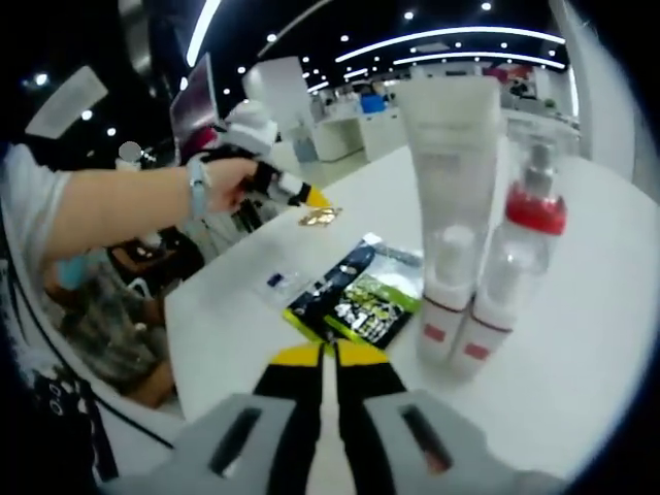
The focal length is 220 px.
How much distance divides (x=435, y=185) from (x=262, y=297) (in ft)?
0.78

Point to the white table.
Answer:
(578, 309)

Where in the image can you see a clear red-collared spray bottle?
[508, 271]

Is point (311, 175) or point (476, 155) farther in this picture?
point (311, 175)

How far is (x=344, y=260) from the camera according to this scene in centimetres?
27.3

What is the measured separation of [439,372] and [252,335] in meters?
0.19

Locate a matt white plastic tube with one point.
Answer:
[451,206]

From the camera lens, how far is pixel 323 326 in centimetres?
20.4

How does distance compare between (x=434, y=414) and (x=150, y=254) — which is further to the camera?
(x=150, y=254)

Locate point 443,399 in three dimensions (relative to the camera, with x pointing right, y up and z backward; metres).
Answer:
(0.086, -0.116, -0.115)

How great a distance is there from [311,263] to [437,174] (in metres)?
0.22

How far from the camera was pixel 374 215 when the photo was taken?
35.0 centimetres

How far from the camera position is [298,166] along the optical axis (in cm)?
203.4

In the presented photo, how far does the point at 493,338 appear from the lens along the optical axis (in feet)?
0.26

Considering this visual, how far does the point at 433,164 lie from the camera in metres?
0.10

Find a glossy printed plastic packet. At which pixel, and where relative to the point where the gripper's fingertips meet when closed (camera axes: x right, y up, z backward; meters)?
(356, 294), offset (0.016, 0.004, -0.096)

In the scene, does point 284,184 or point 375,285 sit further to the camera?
point 284,184

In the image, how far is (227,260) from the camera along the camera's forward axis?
1.211ft

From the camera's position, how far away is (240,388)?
0.540 ft

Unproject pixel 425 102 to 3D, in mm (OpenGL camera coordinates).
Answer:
(49, 75, -86)

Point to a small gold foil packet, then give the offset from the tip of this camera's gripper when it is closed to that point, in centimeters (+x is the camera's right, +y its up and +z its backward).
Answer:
[321, 216], offset (-2.8, 11.2, -27.1)

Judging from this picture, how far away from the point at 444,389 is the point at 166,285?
1.56 meters
